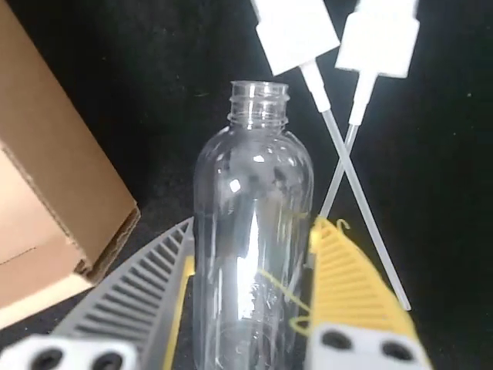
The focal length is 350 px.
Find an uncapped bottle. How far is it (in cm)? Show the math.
Pixel: (254, 170)
Edges: (193, 225), (309, 226)
Size in the image = √((309 − 193)² + (226 − 225)²) = 116 px
Actual size ≈ 4.1 cm
Distance = focal length × actual size / size in the image = 350 × 4.1 / 116 = 12.4 cm
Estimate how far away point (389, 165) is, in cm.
14.4
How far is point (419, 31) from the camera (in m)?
0.128
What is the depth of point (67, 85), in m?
0.139
